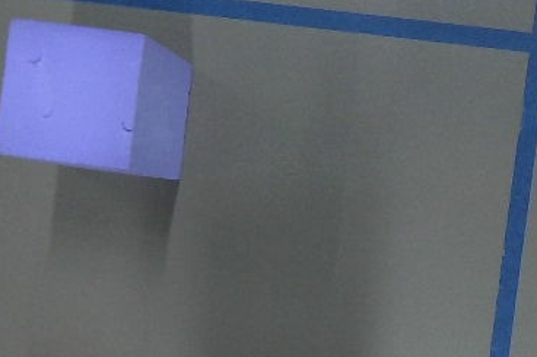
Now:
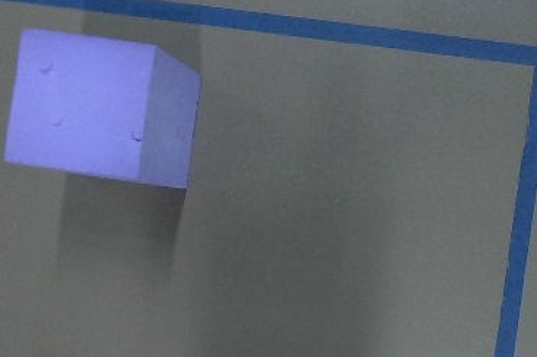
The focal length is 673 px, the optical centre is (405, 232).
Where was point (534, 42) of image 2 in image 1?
[529, 29]
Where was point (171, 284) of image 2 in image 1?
[165, 276]
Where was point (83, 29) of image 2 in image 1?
[73, 20]
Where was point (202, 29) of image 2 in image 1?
[193, 19]
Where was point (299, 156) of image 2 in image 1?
[293, 146]
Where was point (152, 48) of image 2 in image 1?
[142, 38]
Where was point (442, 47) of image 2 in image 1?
[436, 34]
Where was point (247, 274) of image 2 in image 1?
[242, 265]
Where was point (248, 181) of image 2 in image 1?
[242, 171]
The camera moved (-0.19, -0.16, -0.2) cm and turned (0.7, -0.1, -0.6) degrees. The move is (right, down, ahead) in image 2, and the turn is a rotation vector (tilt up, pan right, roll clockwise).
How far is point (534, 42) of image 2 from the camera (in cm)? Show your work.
Match in image 1: (529, 29)
Lens distortion: small
Without the rotation = (529, 29) rotated by (-0.7, 0.1, 0.6) degrees = (532, 39)
Parallax in y = 39 − 42 = -3 px, too small to triangulate
Depth ≈ 35.1 cm
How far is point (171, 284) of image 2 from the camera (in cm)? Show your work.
Match in image 1: (165, 276)
Lens distortion: small
Without the rotation = (165, 276) rotated by (-0.7, 0.1, 0.6) degrees = (166, 282)
Parallax in x = 166 − 171 = -5 px, too small to triangulate
Depth ≈ 35.7 cm
